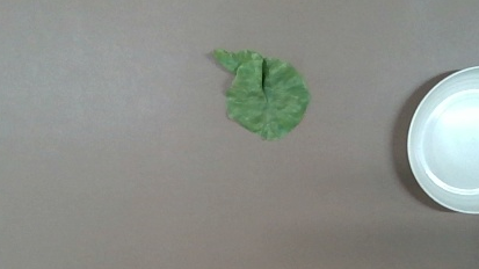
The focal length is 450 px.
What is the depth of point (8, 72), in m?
0.62
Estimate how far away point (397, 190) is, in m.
0.63
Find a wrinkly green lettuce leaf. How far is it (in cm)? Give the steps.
Pixel: (267, 96)
Endpoints: (256, 52), (276, 138)
Size in the image = sqrt((276 - 256)**2 + (138 - 52)**2) = 88 px
Actual size ~ 11.8 cm
Distance from the camera = focal length * actual size / size in the image = 450 * 11.8 / 88 = 60.3 cm
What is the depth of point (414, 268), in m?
0.65
